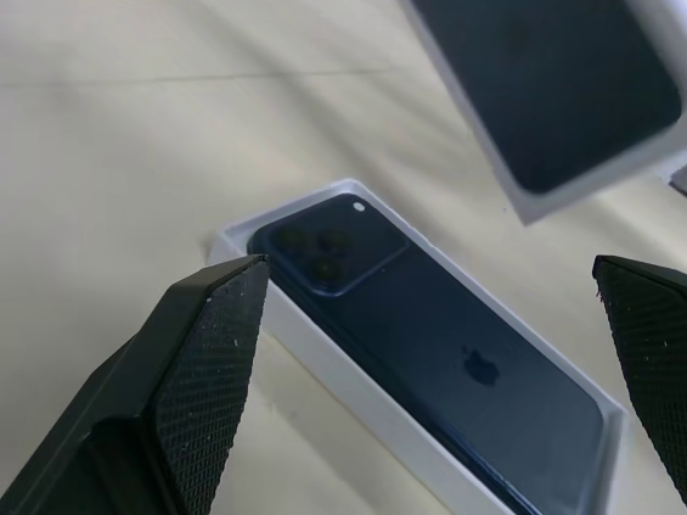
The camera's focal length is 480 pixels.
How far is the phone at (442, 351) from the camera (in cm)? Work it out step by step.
Physical span ≈ 15.7 cm
Opposite edges: (294, 213), (593, 492)
Apparent span = sqrt((593 - 294)^2 + (492 - 213)^2) = 409 px
Depth = focal length * physical span / apparent span = 480 * 15.7 / 409 = 18.4 cm
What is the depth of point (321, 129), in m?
0.302
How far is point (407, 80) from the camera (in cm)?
43.5
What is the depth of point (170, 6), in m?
0.322
